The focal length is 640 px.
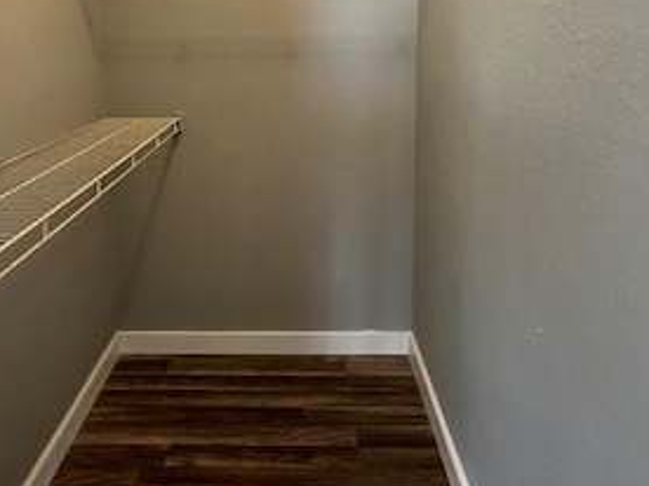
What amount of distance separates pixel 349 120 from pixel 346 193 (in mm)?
270

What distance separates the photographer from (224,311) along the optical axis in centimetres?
252

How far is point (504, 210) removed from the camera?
131 cm

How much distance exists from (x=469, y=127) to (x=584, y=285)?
632mm

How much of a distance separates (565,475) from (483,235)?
512 millimetres

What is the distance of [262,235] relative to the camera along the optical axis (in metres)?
2.40

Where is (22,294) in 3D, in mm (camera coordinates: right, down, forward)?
(-770, 120, 1621)

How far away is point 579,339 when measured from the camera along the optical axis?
1017 millimetres

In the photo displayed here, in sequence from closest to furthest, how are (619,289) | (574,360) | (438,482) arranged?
(619,289), (574,360), (438,482)

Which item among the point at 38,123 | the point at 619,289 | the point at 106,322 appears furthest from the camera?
the point at 106,322

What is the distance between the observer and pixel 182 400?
229 cm

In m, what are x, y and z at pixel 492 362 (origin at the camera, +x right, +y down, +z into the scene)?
(0.36, 0.24, 1.49)

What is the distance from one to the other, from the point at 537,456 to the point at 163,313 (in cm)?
161

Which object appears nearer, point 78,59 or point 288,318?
point 78,59

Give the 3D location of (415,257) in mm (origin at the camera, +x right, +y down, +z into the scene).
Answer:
(318, 28, 2397)

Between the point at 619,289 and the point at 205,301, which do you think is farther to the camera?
the point at 205,301

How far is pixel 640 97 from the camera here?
77cm

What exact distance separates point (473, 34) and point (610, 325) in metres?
0.78

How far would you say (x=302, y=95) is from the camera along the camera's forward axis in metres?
2.21

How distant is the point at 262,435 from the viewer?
2115 mm

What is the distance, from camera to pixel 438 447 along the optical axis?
2074 millimetres

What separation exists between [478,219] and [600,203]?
1.96 feet

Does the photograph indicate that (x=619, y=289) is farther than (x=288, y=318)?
No
